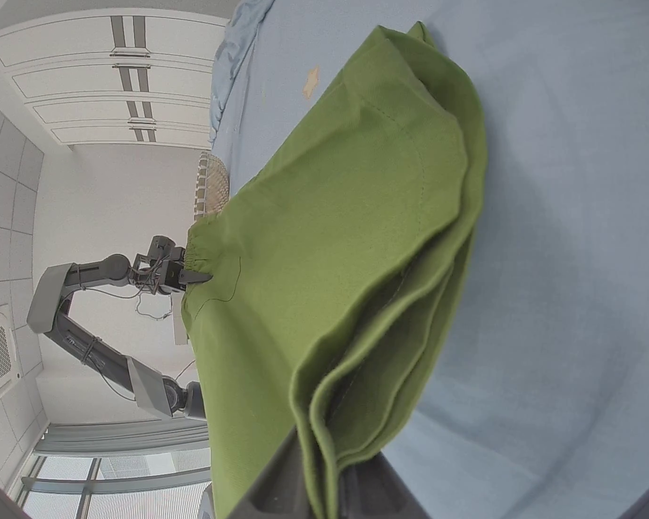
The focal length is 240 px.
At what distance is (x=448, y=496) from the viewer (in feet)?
0.253

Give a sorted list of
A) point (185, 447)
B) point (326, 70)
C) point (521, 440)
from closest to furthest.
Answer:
1. point (521, 440)
2. point (326, 70)
3. point (185, 447)

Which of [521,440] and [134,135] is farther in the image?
[134,135]

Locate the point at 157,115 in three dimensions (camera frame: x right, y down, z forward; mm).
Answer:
(-1339, -1219, 1629)

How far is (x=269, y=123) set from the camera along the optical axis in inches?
13.33

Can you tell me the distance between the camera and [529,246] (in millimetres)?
72

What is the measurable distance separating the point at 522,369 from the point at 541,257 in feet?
0.132

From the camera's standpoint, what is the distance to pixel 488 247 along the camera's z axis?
85 mm

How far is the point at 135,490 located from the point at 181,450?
77.0 cm

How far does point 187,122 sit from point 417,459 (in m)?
2.477

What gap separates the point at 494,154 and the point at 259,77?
511 millimetres

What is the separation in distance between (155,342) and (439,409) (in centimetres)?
366.4

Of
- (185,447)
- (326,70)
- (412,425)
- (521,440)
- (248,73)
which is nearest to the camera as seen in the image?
(521,440)

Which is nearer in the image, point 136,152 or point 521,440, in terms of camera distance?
point 521,440

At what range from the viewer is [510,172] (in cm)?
7.8

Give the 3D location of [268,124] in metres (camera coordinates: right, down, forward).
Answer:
(-0.081, -0.203, 0.342)

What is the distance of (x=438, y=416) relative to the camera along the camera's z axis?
0.094 meters

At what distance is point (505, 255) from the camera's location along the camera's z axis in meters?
0.079

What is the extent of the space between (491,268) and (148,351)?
3686mm

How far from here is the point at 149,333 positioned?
2.655 meters

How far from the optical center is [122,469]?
1643 millimetres

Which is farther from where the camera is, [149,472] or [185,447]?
[185,447]

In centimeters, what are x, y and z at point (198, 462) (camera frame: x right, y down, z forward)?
(-158.3, 245.2, 216.6)
